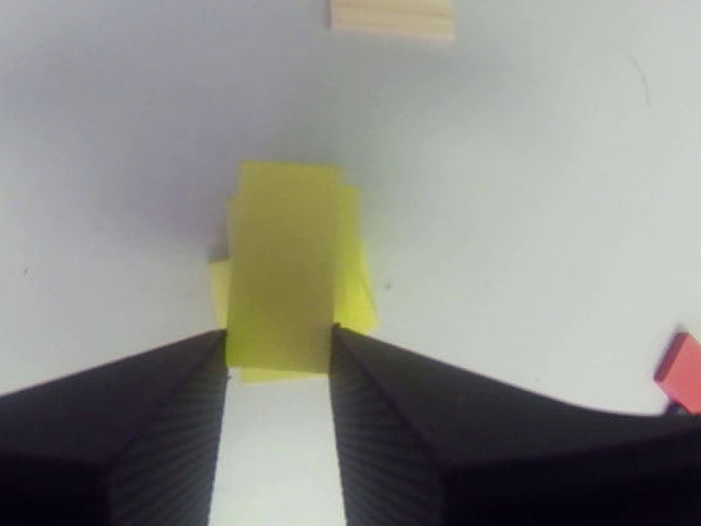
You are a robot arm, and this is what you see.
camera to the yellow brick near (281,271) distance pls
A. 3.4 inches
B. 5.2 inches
B. 5.2 inches
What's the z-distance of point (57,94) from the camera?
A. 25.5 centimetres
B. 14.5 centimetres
B. 14.5 centimetres
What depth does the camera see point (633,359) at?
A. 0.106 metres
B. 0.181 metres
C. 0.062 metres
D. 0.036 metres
B. 0.181 metres
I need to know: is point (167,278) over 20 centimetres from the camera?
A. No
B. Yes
A. No
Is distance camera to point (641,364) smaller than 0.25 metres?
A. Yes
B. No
A. Yes
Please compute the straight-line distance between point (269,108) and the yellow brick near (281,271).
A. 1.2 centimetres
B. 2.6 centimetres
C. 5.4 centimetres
C. 5.4 centimetres
